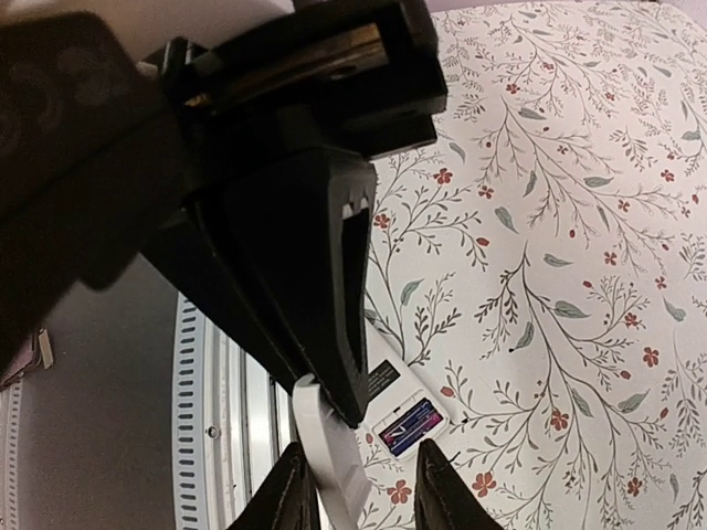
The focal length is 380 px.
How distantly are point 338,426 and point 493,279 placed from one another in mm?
236

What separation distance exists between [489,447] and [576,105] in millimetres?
375

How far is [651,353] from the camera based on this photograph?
235 millimetres

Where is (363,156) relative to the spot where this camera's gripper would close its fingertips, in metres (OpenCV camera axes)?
(0.001, -0.084, 0.015)

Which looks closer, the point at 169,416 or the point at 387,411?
the point at 387,411

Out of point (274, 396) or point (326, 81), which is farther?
point (274, 396)

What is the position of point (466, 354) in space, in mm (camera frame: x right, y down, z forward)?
(87, 72, 280)

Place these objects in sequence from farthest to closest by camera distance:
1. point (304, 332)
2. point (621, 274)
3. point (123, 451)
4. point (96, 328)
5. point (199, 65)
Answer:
point (96, 328) > point (123, 451) > point (621, 274) > point (304, 332) > point (199, 65)

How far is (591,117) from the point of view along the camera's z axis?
13.72 inches

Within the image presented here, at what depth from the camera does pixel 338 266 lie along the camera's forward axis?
0.081 metres

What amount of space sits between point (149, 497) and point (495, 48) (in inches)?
26.53

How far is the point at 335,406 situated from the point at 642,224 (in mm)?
338

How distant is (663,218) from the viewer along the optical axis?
27.8 cm

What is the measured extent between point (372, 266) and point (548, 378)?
0.581 feet

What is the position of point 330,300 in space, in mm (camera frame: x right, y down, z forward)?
(-5, 8, 80)

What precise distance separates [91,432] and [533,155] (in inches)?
22.62

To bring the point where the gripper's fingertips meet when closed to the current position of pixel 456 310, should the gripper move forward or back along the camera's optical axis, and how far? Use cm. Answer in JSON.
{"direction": "forward", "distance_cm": 20.5}

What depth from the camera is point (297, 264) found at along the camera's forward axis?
7.6 centimetres

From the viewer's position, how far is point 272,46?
61mm

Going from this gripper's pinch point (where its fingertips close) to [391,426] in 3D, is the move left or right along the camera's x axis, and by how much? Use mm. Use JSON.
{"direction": "right", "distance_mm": 25}

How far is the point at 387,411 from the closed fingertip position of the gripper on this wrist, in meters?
0.179

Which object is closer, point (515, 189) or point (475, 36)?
point (515, 189)

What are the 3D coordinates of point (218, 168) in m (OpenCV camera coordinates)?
(-0.026, -0.018, 0.067)

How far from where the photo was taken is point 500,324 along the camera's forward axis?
283 millimetres

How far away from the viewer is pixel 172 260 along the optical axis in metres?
0.077

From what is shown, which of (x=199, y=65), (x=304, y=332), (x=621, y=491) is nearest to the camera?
(x=199, y=65)

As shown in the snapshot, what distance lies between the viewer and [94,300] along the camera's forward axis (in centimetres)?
41.5
